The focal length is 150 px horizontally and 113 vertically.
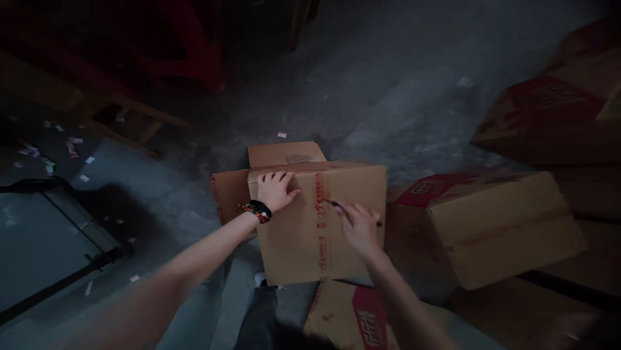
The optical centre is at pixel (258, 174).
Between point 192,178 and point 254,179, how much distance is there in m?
0.520

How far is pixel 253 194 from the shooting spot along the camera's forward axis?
0.396 metres

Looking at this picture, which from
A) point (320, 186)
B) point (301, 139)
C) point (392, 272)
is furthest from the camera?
point (301, 139)

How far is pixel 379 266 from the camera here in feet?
0.813

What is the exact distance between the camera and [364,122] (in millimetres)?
815

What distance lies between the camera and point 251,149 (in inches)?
30.44

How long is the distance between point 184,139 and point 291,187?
2.185 ft

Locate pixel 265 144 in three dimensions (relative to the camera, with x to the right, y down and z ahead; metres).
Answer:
(0.036, -0.207, 0.786)

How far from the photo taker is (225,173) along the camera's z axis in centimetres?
65.8

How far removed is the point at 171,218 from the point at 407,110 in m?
1.519

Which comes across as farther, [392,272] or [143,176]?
[143,176]

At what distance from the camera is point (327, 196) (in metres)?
0.410

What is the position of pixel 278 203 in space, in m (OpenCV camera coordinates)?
(0.045, 0.084, 0.340)

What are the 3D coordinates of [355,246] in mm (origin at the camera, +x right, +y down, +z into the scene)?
(181, 178, 283)

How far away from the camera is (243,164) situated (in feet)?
2.640

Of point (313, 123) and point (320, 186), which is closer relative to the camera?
point (320, 186)

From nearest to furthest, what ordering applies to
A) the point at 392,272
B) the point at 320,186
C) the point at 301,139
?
the point at 392,272, the point at 320,186, the point at 301,139

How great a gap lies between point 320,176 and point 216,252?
322mm

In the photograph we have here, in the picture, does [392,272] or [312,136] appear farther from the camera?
[312,136]

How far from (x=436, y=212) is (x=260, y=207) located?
2.074 feet

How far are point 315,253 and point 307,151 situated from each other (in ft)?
1.777

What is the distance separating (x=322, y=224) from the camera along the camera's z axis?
1.441 feet

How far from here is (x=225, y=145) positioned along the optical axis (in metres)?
0.788
